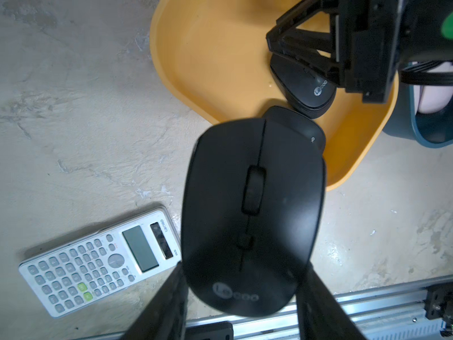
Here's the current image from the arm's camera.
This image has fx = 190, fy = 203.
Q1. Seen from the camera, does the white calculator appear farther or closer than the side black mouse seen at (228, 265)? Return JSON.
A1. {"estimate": "farther"}

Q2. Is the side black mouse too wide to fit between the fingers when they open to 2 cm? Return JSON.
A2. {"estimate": true}

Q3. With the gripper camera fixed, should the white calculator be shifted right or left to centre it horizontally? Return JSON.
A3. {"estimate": "right"}

